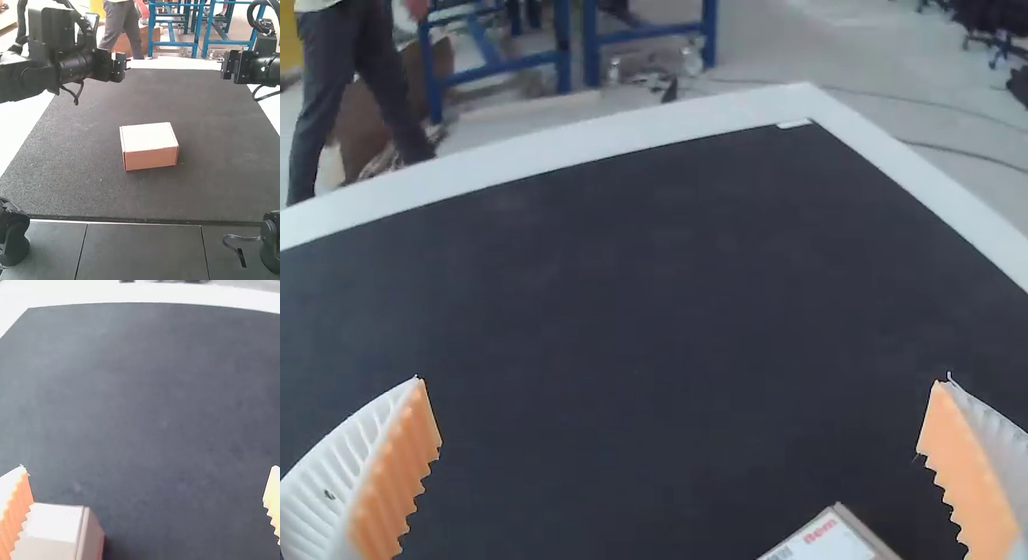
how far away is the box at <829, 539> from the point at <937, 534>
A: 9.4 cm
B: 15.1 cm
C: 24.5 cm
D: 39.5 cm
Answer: B
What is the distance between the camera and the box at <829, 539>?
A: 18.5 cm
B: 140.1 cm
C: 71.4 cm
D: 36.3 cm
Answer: D
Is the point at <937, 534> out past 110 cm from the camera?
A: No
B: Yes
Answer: A
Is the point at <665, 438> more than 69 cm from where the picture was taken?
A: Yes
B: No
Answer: B
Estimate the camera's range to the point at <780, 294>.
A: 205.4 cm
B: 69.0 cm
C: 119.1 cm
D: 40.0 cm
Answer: B
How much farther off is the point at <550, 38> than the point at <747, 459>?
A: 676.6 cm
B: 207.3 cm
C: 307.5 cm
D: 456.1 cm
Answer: C
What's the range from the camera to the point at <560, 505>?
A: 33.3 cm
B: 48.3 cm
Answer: B
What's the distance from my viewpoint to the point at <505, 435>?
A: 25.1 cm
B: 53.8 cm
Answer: B
